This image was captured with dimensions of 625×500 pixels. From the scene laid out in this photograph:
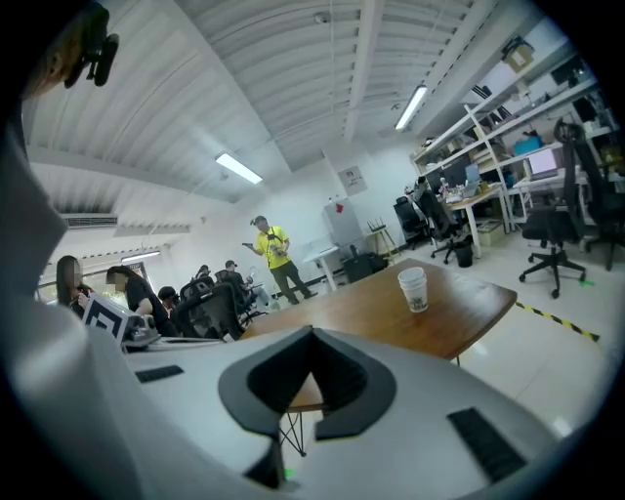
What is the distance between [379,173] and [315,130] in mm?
1691

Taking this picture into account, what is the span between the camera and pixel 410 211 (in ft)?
9.652

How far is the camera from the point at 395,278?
2.037ft

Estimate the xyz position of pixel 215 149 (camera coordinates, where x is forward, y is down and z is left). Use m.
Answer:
(1.813, -1.530, 1.476)

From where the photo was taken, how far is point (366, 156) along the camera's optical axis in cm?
295.3

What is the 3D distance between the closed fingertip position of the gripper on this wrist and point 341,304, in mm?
581

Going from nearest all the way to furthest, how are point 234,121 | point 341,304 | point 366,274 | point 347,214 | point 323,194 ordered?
point 341,304, point 234,121, point 366,274, point 347,214, point 323,194

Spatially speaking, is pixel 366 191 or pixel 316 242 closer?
pixel 316 242

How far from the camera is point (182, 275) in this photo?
3936 mm

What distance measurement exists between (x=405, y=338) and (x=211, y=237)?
15.104 feet

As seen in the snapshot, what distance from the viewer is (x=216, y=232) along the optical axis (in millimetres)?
3695

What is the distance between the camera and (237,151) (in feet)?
6.897

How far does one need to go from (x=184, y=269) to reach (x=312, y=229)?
14.170 ft

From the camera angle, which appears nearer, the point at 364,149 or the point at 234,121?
the point at 234,121

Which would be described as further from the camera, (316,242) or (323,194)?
(323,194)

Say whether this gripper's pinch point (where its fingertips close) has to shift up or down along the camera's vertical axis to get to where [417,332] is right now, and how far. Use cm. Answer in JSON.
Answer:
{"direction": "down", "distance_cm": 16.3}

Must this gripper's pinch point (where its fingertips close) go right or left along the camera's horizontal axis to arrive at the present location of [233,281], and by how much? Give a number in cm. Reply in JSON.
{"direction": "left", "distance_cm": 144.7}

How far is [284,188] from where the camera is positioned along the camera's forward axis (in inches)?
132.55

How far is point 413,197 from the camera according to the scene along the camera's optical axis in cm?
170.5

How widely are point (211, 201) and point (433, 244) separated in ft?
16.702

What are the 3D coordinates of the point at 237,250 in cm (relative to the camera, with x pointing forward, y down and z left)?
(364.7, 6.0, 190.1)

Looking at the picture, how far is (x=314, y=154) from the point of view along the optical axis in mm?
3232

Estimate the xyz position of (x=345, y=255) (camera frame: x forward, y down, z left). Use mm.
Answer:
(2776, 137, -667)

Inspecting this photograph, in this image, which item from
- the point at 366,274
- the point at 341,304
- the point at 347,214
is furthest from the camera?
the point at 347,214

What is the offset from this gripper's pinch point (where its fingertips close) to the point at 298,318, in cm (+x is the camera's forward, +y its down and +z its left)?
(55.2, 28.2, 5.0)

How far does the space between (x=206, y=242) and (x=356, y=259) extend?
158.04 inches

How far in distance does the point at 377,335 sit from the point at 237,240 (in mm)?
3899
